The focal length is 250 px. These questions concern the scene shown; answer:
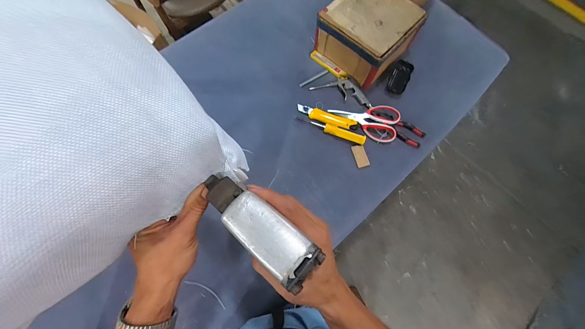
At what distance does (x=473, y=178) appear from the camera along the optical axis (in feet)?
4.821

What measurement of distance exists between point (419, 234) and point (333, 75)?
41.96 inches

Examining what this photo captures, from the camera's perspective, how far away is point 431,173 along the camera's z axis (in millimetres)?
1519

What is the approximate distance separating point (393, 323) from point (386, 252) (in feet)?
1.096

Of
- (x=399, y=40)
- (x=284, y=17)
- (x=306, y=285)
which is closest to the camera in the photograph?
(x=306, y=285)

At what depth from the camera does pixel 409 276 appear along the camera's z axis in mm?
1292

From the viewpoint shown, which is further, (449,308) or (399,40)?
(449,308)

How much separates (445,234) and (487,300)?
1.105 feet

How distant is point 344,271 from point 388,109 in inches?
36.82

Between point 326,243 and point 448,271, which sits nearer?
point 326,243

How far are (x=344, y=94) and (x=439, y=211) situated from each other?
3.523 feet

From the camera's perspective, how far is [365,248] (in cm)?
132.1

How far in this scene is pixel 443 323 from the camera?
1235 millimetres

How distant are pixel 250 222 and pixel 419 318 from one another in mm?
1439

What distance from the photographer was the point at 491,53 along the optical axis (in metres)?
0.794

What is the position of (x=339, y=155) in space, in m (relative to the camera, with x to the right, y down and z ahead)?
(0.129, -0.024, 0.676)

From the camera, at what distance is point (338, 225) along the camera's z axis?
63.6 cm

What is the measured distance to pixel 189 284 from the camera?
568 millimetres

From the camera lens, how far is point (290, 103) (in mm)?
704

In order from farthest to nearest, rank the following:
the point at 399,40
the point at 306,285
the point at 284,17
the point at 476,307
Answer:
the point at 476,307 → the point at 284,17 → the point at 399,40 → the point at 306,285

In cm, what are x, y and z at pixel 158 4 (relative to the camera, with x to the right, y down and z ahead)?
(-57.9, -69.2, 106.6)

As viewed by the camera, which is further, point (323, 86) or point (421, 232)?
point (421, 232)

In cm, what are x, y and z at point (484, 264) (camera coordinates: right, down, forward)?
(97.9, 51.2, 125.6)
